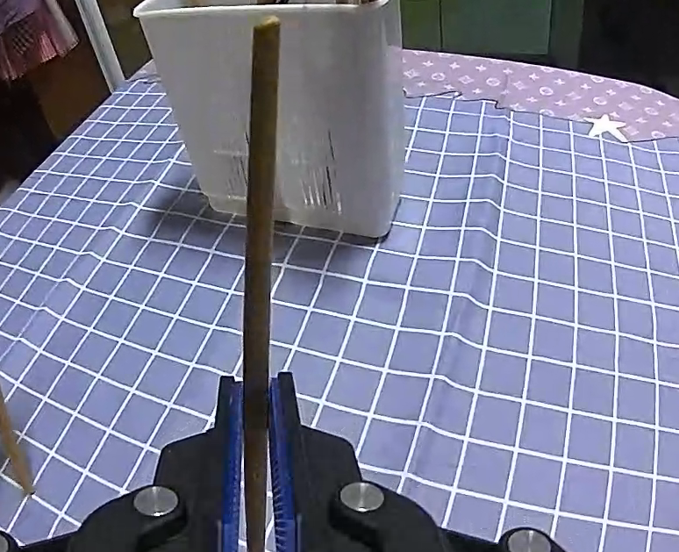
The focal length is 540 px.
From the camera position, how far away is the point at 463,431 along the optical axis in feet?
0.850

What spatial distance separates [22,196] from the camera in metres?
0.427

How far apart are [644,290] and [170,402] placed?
0.961ft

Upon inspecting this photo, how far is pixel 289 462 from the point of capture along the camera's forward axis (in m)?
0.092

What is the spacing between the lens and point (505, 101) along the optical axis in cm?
44.7

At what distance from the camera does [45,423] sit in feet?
0.898

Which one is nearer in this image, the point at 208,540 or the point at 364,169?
the point at 208,540

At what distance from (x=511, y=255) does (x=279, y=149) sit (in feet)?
0.518

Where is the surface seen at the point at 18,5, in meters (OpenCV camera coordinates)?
(-0.745, -0.660, 1.012)

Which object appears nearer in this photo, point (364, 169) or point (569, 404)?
point (569, 404)

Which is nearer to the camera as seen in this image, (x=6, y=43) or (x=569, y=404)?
(x=569, y=404)

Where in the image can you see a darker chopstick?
[260, 213]

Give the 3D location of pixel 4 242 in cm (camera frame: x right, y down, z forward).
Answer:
(-27.5, -2.7, 38.5)

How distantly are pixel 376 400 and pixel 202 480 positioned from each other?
197 mm

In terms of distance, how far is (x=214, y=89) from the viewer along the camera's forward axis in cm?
29.0

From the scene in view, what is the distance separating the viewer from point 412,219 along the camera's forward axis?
0.360 meters

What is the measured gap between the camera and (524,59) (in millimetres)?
1805

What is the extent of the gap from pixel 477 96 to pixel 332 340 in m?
0.278
